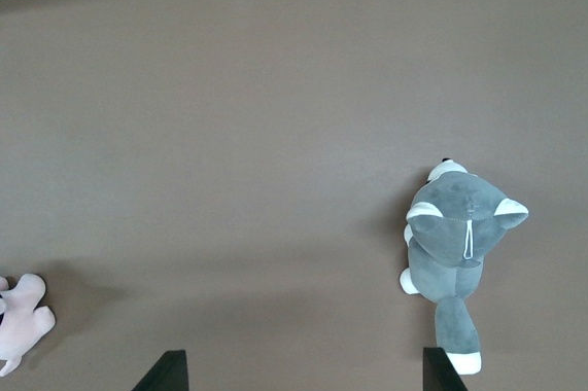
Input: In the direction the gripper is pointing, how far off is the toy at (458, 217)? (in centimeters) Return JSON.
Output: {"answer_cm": 29.4}
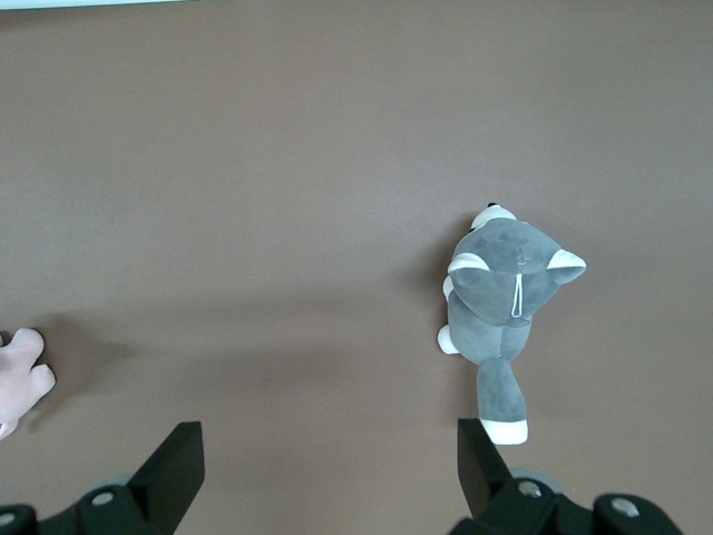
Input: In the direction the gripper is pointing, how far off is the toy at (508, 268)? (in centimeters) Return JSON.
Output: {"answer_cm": 27.6}
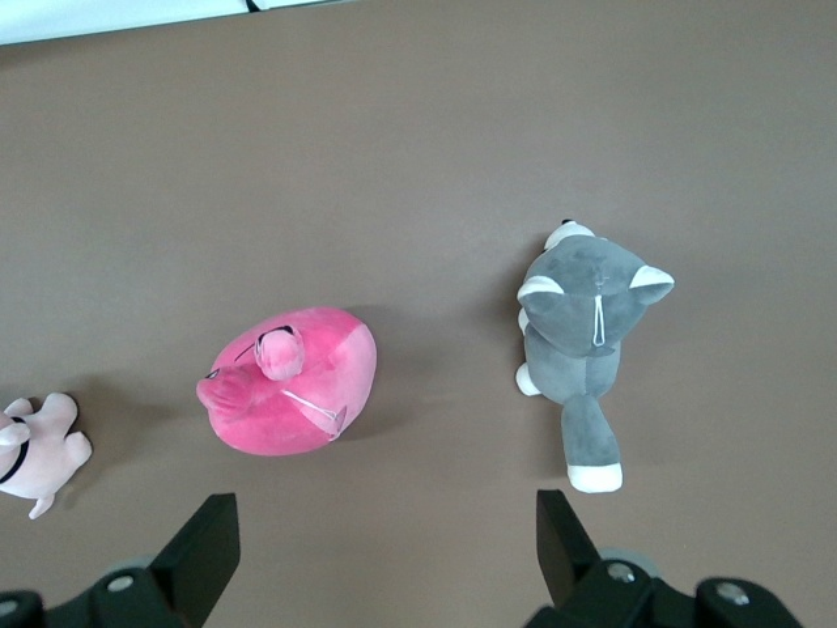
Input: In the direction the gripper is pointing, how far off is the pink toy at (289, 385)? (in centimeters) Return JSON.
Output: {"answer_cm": 30.1}
